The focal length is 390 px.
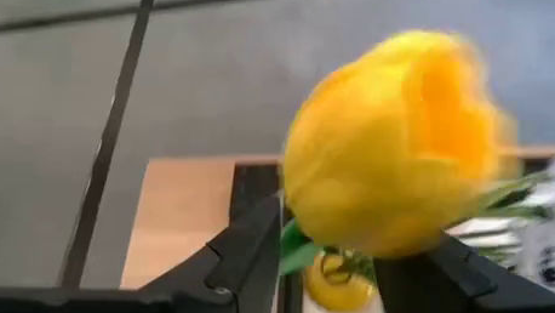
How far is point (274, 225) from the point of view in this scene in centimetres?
9.3

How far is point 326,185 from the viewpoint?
0.07 m

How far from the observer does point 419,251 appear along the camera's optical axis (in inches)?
2.92

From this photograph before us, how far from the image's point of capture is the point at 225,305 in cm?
5.5

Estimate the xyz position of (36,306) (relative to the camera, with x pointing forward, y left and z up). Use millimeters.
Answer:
(34, 21, -13)

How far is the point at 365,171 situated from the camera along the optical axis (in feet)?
0.22

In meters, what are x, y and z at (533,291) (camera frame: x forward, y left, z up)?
(0.058, -0.039, -0.020)

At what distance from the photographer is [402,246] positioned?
0.244 ft

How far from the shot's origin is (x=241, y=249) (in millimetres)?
73

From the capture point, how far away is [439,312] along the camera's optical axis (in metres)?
0.07

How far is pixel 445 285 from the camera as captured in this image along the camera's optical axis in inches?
2.51
